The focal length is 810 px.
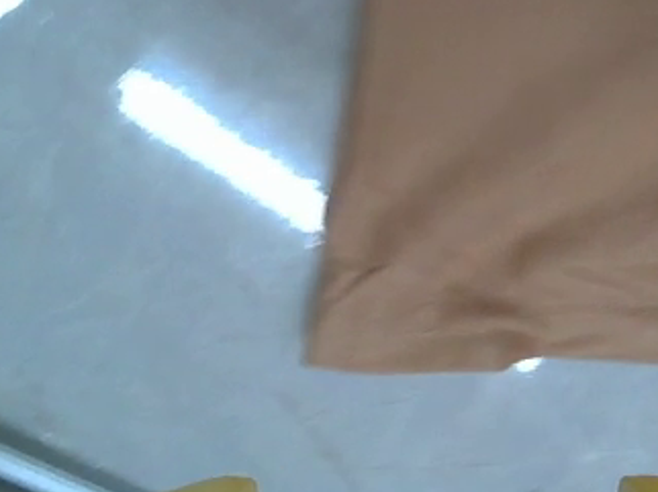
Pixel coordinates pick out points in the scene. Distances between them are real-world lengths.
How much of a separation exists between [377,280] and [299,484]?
0.061 metres

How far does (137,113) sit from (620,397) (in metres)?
0.123

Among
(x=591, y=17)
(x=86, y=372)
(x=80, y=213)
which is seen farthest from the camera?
(x=86, y=372)

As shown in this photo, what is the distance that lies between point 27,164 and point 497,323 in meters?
0.097

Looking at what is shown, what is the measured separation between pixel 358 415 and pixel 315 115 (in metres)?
0.073

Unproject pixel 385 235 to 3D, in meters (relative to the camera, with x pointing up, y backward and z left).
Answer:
(0.002, -0.157, -0.011)

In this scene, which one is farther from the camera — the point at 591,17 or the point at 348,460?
the point at 348,460

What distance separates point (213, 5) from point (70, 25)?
2.4cm

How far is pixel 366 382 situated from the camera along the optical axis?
17.8 cm

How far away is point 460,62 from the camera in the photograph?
0.139 meters

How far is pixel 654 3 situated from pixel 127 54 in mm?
91

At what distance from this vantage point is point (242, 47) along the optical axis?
138mm

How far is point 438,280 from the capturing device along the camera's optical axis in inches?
6.43

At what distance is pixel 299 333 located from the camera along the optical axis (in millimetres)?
171

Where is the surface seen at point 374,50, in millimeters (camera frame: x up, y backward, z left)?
(34, -138, -8)

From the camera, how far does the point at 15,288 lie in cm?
16.4

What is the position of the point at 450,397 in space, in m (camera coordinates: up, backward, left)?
(-0.034, -0.181, -0.028)

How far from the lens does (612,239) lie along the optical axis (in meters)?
0.159

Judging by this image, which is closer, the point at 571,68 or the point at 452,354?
the point at 571,68

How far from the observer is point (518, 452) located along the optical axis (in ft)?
0.625

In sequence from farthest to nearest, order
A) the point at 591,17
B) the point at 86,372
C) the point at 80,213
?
the point at 86,372 > the point at 80,213 > the point at 591,17

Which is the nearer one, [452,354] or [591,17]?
[591,17]

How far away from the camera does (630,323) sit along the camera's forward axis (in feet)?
0.558
